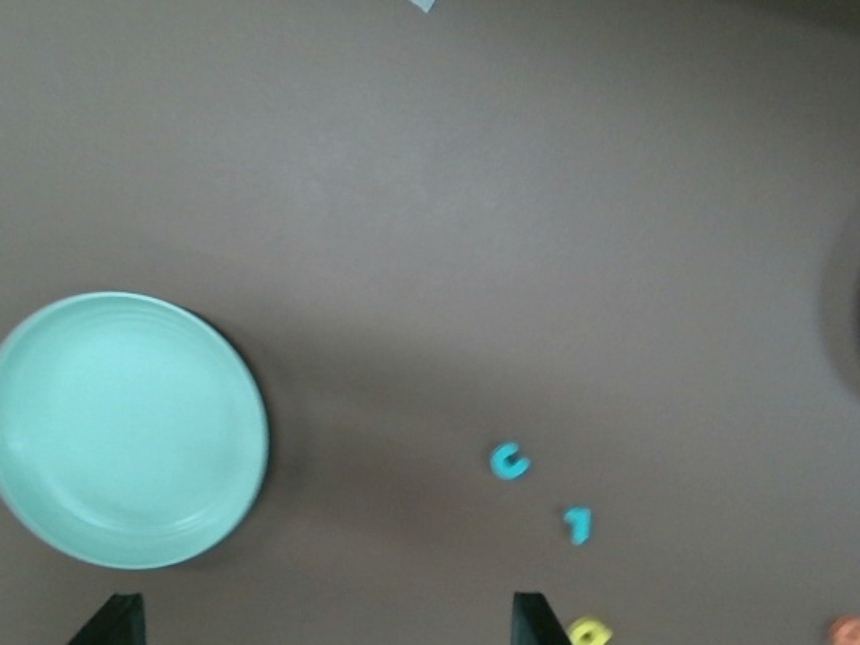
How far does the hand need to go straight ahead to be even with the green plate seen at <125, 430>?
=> 0.286m
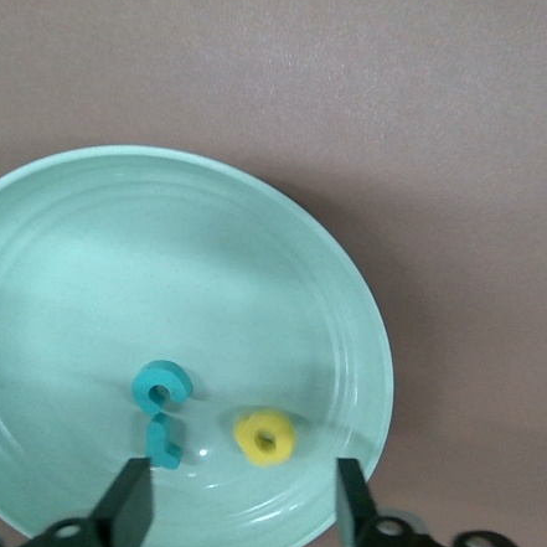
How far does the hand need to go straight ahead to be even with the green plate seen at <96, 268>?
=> 0.045m
